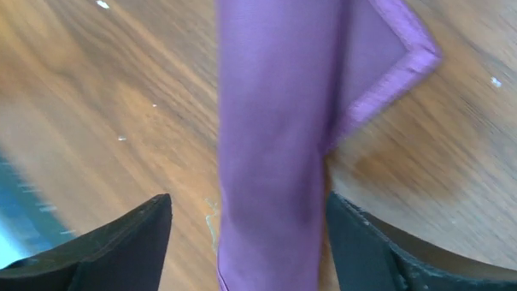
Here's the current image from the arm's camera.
I need to line up with the soft plum-purple cloth napkin near (322, 45). How far sideways? Round it.
=> right: 3 centimeters
Robot, how far forward along the approach axis is the soft plum-purple cloth napkin near (322, 45) from your fingertips? Round it.
=> roughly 3 centimeters
